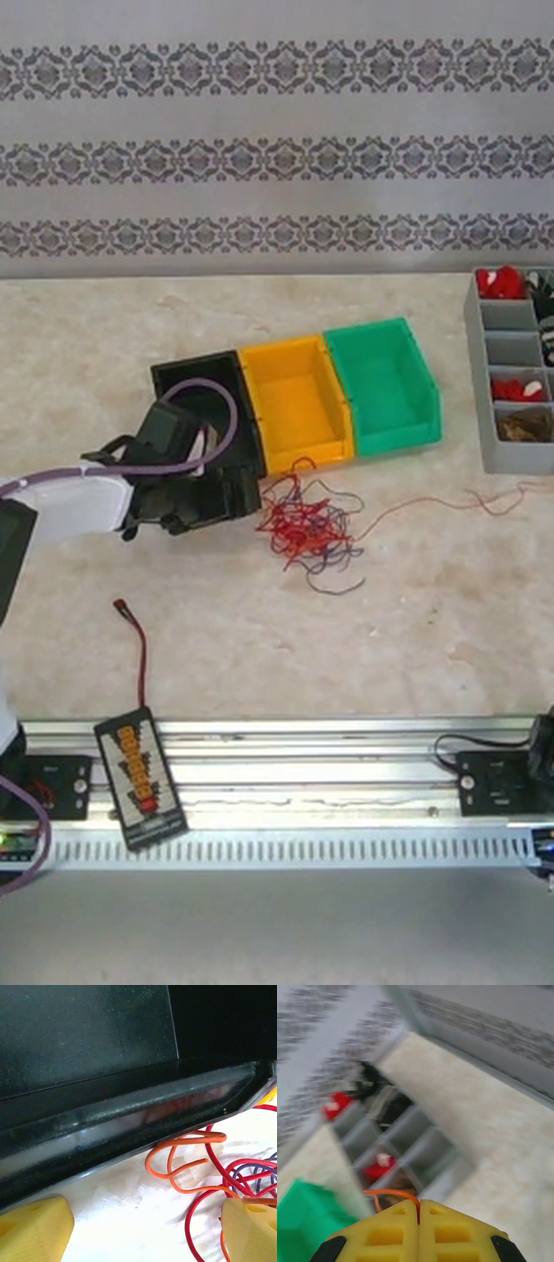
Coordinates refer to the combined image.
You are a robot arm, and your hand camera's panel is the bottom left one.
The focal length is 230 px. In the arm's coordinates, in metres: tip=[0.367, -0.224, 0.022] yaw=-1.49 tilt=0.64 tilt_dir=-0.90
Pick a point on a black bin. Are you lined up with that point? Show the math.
Black bin: at (75, 1071)
Where the gripper would land, going straight down: (128, 1197)
Offset right in the picture ~ -0.022 m
Offset up in the picture ~ 0.055 m
Picture right, in the arm's axes = (cos(yaw), sin(yaw)) = (cos(-1.49), sin(-1.49)) = (0.081, -0.997)
Picture up, in the arm's axes = (-sin(yaw), cos(yaw)) = (0.997, 0.081)
Move = offset right * picture right + offset up * picture up = -0.022 * (0.081, -0.997) + 0.055 * (0.997, 0.081) = (0.053, 0.026) m
New position = tip + move = (0.367, -0.224) + (0.053, 0.026) = (0.420, -0.198) m
Distance to move = sqrt(0.053**2 + 0.026**2) = 0.059 m
Lined up (within 0.02 m)? 0.059 >= 0.02, so no
